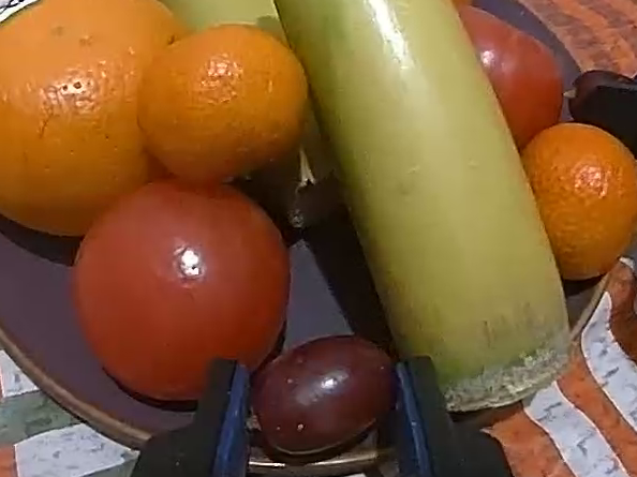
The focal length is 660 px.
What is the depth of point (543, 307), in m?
0.122
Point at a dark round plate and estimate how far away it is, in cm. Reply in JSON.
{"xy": [11, 267], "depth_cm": 15.0}
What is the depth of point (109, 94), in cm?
13.4
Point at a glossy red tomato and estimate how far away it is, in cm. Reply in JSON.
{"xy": [177, 271], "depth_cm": 12.2}
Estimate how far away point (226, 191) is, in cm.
13.3
